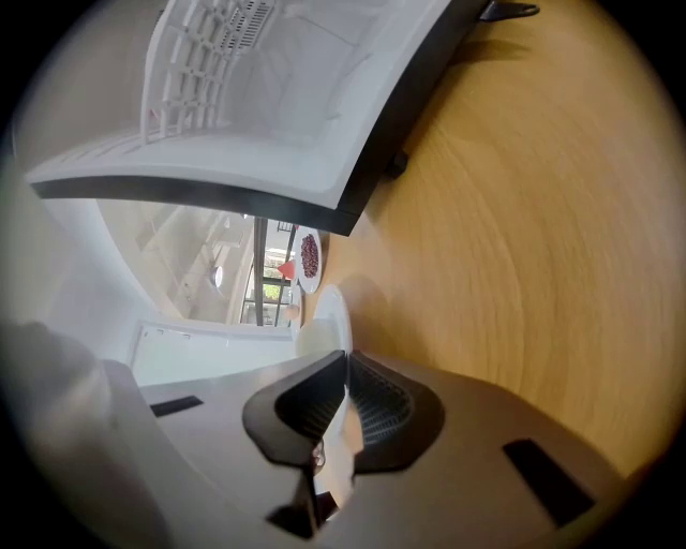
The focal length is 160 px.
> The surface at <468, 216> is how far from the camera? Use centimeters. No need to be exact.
About 7 cm.
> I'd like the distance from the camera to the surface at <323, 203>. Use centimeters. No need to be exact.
About 10 cm.
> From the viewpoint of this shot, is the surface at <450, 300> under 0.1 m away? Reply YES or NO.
YES.
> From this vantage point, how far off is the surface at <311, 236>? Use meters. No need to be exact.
About 0.28 m.
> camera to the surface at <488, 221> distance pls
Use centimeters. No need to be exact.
About 6 cm.
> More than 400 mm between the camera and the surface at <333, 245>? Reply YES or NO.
NO.
